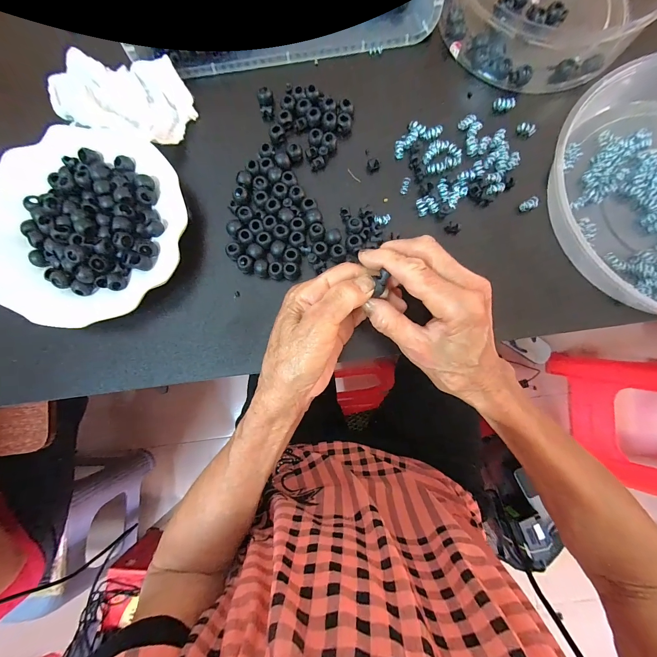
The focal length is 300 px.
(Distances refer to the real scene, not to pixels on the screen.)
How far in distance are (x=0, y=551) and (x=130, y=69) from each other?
0.67 m

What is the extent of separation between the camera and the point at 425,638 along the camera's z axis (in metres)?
0.17

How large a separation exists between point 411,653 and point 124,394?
1.08 m

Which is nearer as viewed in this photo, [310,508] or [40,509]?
[310,508]

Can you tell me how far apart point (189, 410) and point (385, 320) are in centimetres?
106.8

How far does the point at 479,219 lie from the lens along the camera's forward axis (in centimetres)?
31.4

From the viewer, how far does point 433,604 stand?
208 millimetres

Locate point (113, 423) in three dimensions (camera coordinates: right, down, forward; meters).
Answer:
(-0.674, 0.298, 0.952)

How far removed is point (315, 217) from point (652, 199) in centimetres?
30.2

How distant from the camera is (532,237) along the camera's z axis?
0.30 metres

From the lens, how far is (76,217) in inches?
10.17

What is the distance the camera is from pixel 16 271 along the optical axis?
10.29 inches

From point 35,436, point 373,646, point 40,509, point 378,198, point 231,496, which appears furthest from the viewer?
point 40,509

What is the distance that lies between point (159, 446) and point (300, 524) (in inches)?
38.40

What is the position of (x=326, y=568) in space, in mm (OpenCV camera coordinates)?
(-1, 165, 208)

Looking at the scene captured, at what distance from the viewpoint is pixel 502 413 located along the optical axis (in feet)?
0.73

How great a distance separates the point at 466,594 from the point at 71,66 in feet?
1.83

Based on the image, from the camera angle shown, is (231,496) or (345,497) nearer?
(231,496)

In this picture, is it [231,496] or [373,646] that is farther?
[231,496]

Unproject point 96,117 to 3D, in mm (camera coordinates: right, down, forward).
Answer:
(-216, -197, 282)

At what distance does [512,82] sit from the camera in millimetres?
292

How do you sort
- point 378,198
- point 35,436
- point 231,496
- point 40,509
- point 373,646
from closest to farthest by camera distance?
point 373,646 → point 231,496 → point 378,198 → point 35,436 → point 40,509

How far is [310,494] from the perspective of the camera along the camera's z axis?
1.035 ft
